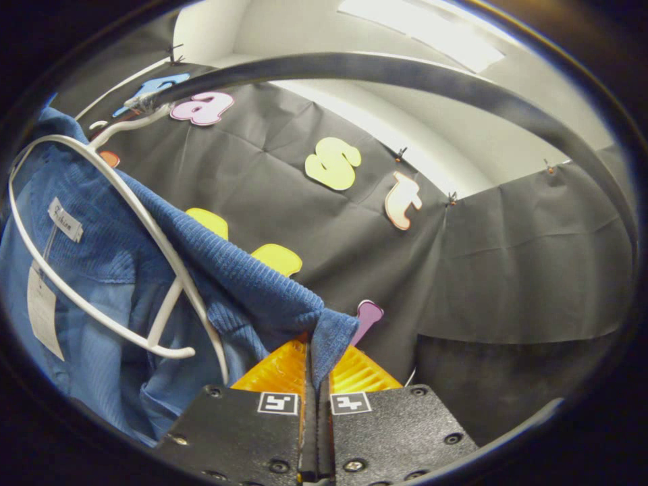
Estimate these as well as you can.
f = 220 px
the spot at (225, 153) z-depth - 56.6 cm
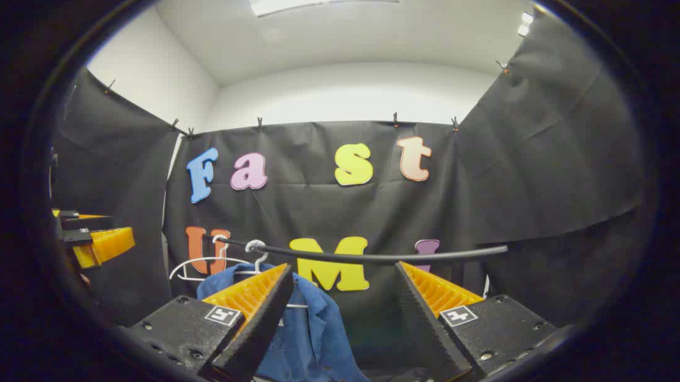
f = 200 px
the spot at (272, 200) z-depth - 95.0 cm
